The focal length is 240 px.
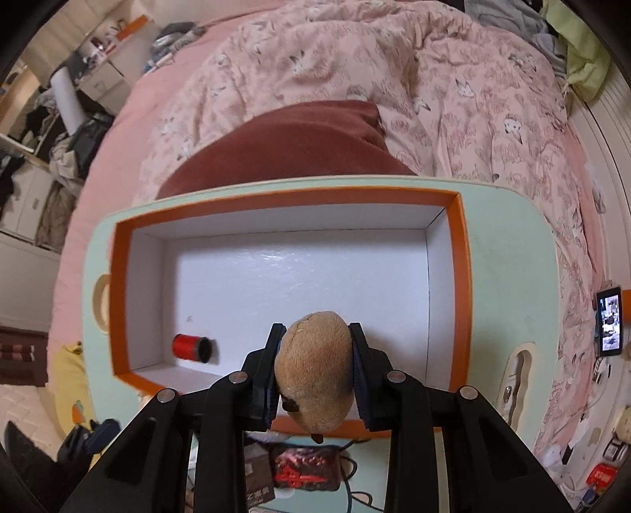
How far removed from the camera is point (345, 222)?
0.17m

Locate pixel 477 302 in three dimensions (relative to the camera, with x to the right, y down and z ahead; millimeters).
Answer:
(127, 26, 158)

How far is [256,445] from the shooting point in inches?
6.01

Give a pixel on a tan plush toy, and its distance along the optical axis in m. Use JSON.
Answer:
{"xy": [316, 371], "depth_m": 0.084}

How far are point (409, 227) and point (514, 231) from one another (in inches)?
4.18

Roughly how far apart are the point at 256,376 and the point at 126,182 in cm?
78.1

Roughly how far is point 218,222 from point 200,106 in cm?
55.8

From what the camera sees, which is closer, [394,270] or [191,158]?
[394,270]

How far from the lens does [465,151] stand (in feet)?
1.08

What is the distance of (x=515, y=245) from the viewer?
15.7 cm

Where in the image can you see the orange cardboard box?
(465, 276)

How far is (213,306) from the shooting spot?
0.627 feet

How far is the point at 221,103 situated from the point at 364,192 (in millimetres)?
527

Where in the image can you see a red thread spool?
(191, 346)

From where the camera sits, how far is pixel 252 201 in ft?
0.45

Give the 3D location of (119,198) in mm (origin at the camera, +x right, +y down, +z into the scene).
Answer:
(-588, -213, 534)

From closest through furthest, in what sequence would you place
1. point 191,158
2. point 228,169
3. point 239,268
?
point 239,268 < point 228,169 < point 191,158

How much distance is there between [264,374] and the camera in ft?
0.26

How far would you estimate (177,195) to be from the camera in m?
0.23

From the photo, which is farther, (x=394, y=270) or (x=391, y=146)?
(x=391, y=146)
